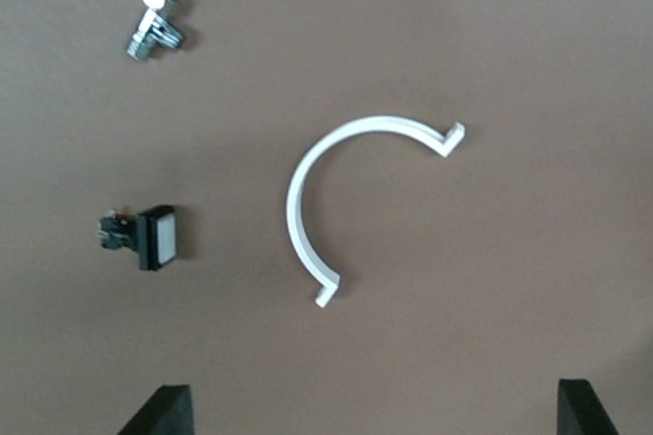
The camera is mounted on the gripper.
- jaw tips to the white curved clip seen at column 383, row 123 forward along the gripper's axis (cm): 35.4
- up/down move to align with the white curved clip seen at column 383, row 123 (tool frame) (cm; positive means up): 6.3
